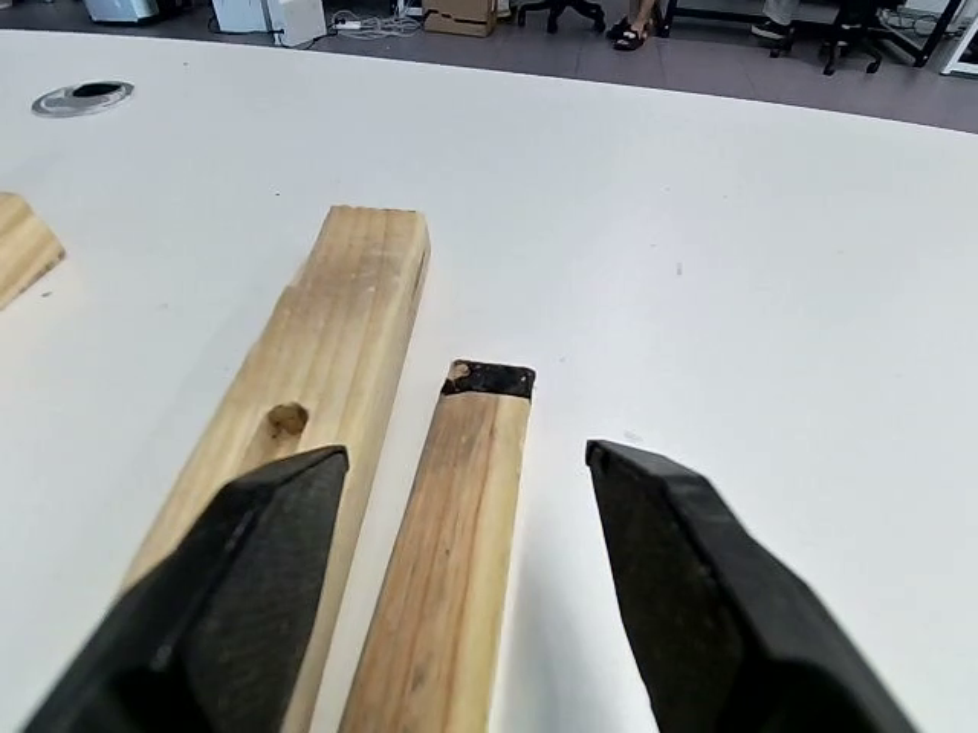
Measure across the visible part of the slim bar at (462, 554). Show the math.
Actual size ≈ 2.6 cm
Edge pixels: (394, 544), (509, 561)
Apparent size = √((509 - 394)² + (561 - 544)²) = 116 px
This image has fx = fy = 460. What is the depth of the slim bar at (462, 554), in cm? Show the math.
Depth = focal length · actual size / apparent size = 460 · 2.6 / 116 = 10.3 cm
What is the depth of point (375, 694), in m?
0.09
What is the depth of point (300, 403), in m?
0.12
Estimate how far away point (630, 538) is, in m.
0.08
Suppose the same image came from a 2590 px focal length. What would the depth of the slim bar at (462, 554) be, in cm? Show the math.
Depth = focal length · actual size / apparent size = 2590 · 2.6 / 116 = 58.1 cm
